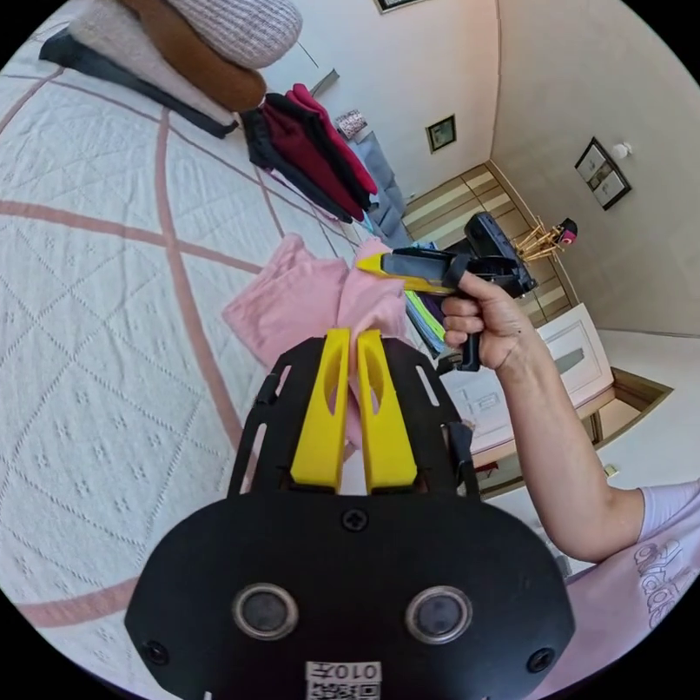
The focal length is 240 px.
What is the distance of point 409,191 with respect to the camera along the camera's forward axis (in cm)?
358.2

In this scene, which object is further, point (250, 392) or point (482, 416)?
point (482, 416)

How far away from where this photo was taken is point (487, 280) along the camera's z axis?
206mm

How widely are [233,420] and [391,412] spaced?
0.112 meters

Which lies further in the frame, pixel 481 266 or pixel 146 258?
pixel 481 266

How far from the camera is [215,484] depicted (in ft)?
0.375

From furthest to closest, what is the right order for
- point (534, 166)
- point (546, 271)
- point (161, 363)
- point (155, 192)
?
point (546, 271) > point (534, 166) > point (155, 192) > point (161, 363)

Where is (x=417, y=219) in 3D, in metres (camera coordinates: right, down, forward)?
(1.277, -2.416, 4.043)

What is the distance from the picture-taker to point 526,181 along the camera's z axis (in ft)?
8.776

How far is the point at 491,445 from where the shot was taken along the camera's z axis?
7.756ft

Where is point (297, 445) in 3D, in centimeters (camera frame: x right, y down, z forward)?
(-1.6, 3.0, 7.2)

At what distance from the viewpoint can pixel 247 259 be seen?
23.1 cm

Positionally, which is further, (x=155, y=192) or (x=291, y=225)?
(x=291, y=225)

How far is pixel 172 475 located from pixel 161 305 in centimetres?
10.4

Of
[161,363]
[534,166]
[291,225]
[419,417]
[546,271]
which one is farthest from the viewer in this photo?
[546,271]

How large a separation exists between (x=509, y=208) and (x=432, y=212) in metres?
1.419

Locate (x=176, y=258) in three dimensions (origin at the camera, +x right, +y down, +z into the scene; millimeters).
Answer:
(-134, -69, 151)

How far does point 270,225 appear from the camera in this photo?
1.019 feet

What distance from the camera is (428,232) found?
401.8 centimetres

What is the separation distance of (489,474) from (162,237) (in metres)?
5.007

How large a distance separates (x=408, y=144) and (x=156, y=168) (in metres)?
3.542

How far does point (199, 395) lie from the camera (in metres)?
0.131
